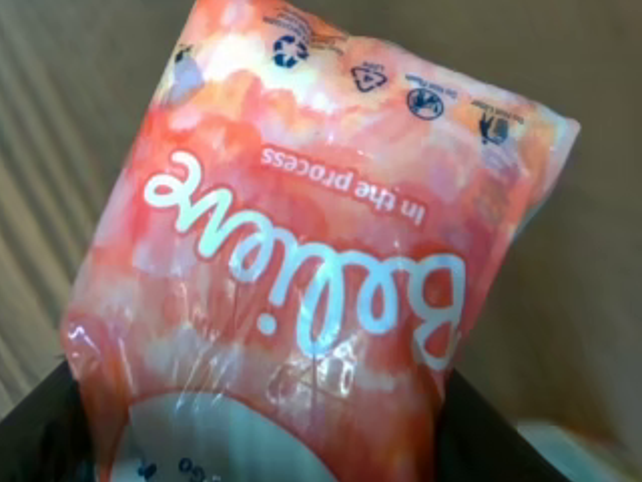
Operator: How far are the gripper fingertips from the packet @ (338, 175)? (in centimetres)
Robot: 4
